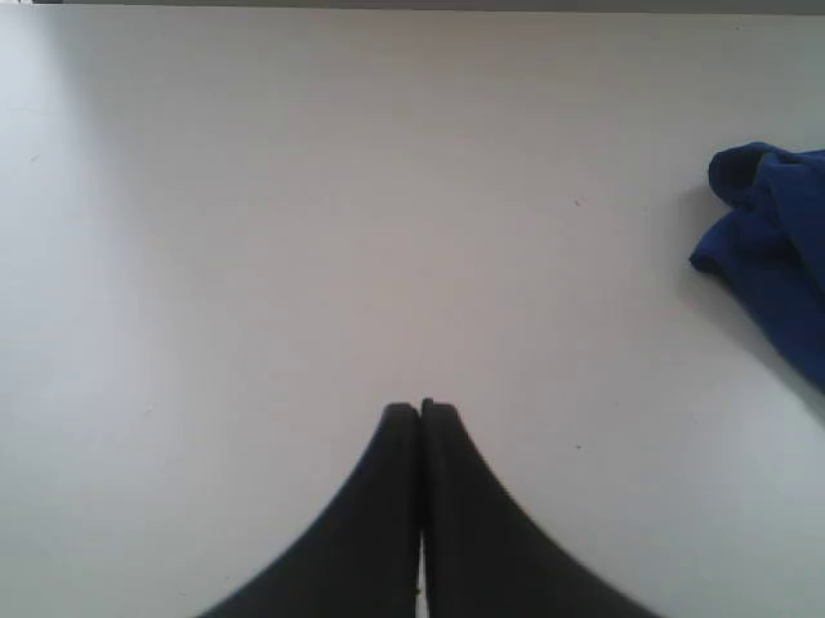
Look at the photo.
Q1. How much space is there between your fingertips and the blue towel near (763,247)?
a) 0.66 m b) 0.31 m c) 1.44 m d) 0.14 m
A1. b) 0.31 m

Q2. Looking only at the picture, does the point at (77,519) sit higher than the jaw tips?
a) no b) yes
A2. a) no

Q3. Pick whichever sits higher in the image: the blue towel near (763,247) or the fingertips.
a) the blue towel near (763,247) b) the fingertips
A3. a) the blue towel near (763,247)

